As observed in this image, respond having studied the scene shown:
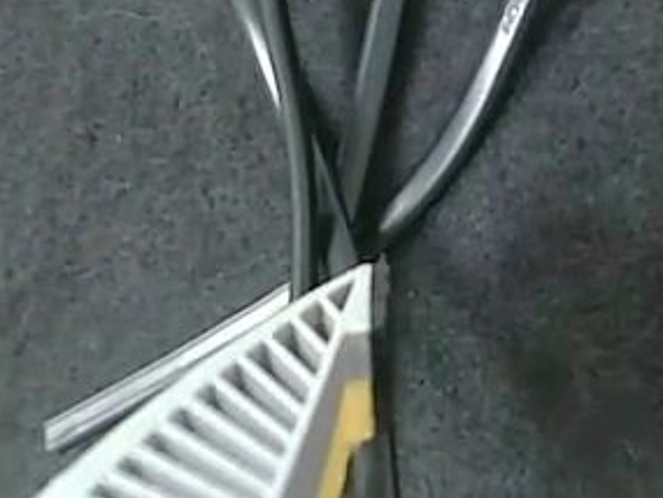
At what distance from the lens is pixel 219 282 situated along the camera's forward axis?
163 mm

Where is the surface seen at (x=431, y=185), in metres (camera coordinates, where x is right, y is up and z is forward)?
(0.014, 0.009, 0.148)

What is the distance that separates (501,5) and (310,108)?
3.2 cm

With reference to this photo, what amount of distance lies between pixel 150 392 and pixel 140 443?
6.6 cm

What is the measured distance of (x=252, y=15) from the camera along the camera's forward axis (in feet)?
0.513

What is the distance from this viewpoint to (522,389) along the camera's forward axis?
0.476 ft

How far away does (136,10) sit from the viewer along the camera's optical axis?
0.556 ft

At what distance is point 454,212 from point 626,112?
0.028 metres

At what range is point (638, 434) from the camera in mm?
139

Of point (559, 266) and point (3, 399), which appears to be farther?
point (3, 399)

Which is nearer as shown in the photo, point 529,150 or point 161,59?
point 529,150

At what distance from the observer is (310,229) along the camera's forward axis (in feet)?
0.492

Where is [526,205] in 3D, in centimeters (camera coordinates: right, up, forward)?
(2.7, 0.6, 14.4)

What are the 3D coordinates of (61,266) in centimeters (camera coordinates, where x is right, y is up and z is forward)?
(-4.2, -0.2, 17.4)

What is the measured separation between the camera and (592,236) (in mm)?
141

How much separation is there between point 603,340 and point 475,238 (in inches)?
0.87

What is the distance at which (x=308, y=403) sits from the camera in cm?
10.5

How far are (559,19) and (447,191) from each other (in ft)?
0.095

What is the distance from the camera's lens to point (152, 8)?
0.552 ft

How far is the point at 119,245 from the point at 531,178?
66 mm

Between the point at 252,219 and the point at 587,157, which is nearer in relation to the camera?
the point at 587,157
